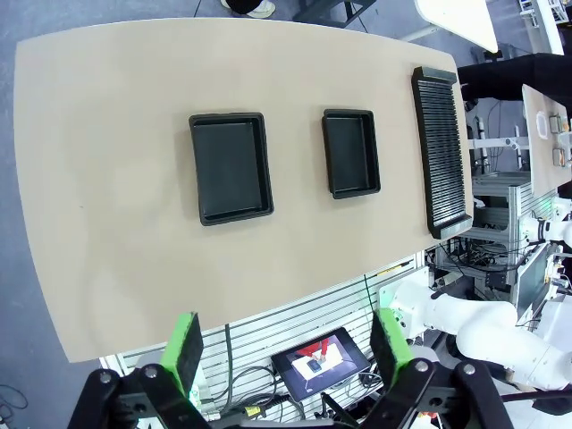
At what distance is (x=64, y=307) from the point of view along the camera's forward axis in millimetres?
459

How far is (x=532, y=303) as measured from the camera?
1674 mm

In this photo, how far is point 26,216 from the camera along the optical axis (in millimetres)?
416

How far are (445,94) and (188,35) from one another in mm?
731

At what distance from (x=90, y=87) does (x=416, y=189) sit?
31.37 inches

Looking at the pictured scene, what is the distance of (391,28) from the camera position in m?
1.927

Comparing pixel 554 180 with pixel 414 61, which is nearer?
pixel 414 61

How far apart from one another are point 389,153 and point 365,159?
0.085 meters

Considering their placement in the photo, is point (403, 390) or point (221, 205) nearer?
point (403, 390)

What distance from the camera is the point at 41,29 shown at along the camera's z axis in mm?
959

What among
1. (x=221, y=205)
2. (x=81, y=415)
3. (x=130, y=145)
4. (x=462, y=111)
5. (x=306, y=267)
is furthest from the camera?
(x=462, y=111)

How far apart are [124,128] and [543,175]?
1.990 m

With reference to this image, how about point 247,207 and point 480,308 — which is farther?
point 480,308

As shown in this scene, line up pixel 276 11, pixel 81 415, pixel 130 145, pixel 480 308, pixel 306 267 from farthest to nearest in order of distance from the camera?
pixel 276 11, pixel 480 308, pixel 306 267, pixel 130 145, pixel 81 415

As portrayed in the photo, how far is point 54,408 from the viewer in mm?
1121

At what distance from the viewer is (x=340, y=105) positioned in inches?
26.97

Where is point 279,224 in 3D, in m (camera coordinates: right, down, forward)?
(-0.013, 0.013, 0.642)

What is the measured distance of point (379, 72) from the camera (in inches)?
28.82

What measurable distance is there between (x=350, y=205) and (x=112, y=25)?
24.48 inches

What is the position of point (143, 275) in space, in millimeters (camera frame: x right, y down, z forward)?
(-252, 102, 526)

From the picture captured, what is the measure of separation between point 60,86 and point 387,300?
3.414 feet

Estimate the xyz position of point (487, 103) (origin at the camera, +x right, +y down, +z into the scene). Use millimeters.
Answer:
(1991, -1134, 2606)

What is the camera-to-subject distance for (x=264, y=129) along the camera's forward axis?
1.990ft
